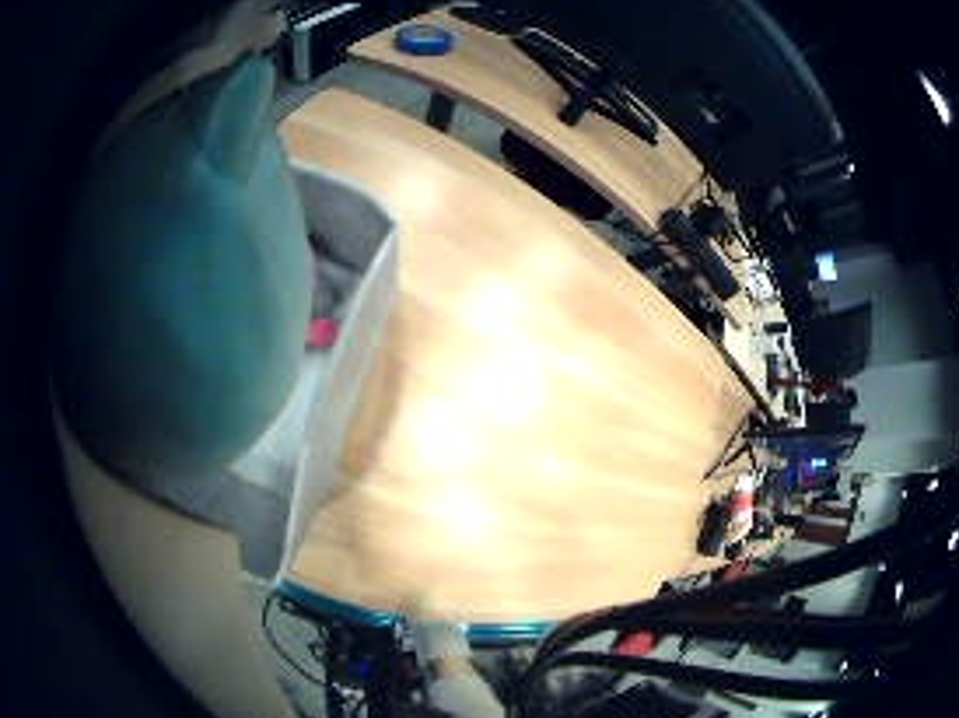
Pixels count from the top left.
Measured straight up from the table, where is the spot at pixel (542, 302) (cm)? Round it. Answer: 0 cm
